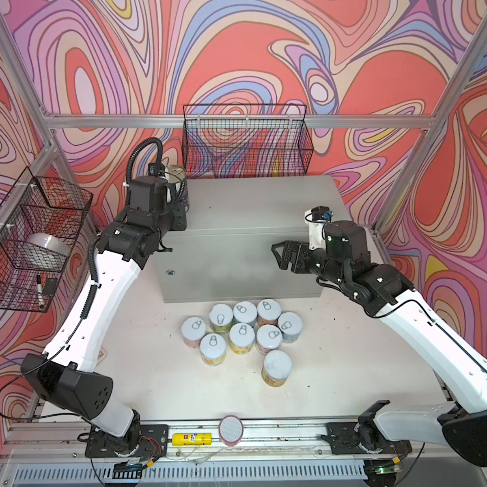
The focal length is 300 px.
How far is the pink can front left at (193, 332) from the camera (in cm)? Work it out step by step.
Endpoints: (193, 316), (193, 348)
True size ≈ 9.3 cm
Size in pixels = 348 - 316 = 32 px
Distance from the camera = focal length * true size / size in pixels = 300 * 9.3 / 32 = 87.2 cm
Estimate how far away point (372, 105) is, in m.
0.921
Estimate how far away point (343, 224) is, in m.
0.549
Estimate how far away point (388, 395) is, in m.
0.832
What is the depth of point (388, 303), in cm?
47.9
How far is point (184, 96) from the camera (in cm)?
89.2
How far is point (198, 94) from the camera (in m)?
0.890
